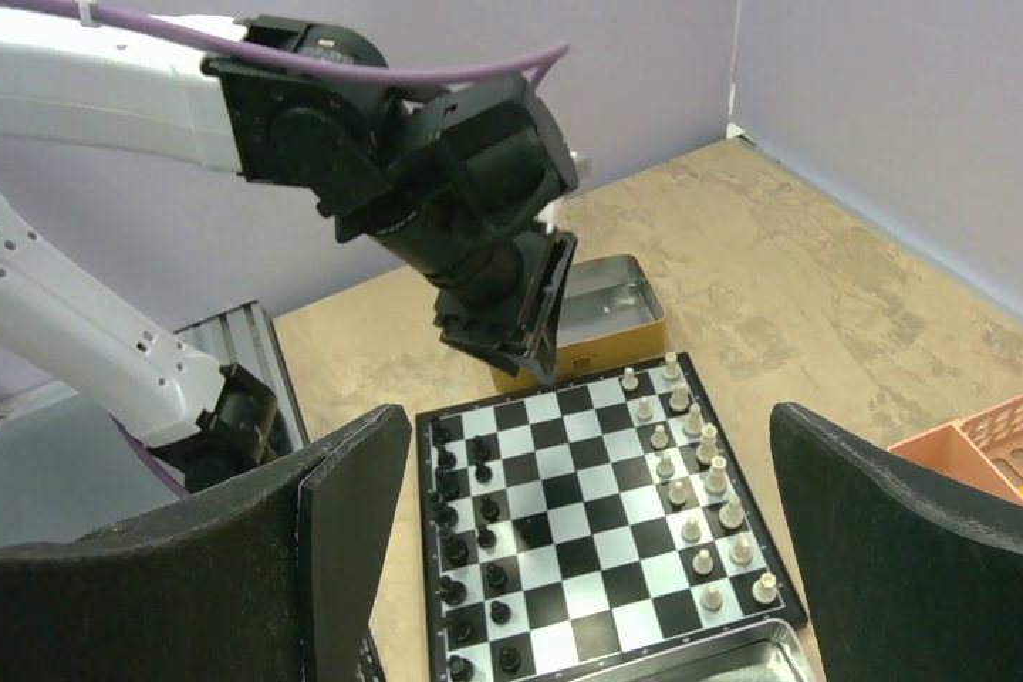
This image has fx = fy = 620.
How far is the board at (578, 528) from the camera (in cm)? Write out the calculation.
Real size ≈ 28.2 cm
Endpoints: (423, 565), (750, 488)
Size in pixels = sqrt((750 - 423)^2 + (565 - 488)^2) = 336 px
Depth = focal length * real size / size in pixels = 620 * 28.2 / 336 = 52.0 cm
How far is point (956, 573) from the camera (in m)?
0.07
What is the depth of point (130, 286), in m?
0.68
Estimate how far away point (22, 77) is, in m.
0.27
